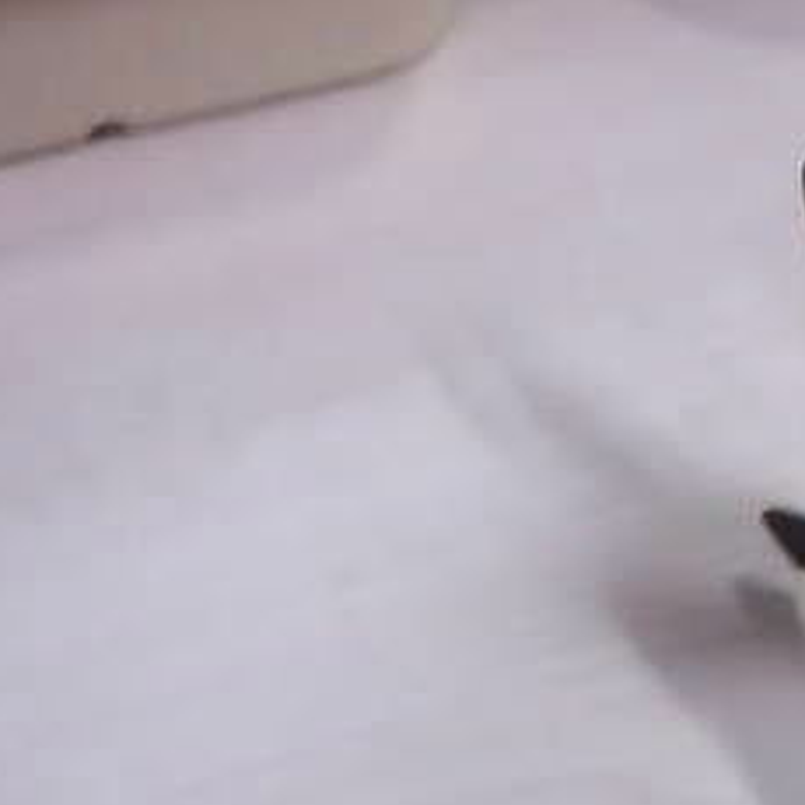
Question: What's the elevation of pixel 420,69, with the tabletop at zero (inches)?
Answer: 0.0

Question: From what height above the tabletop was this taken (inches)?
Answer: 7.2

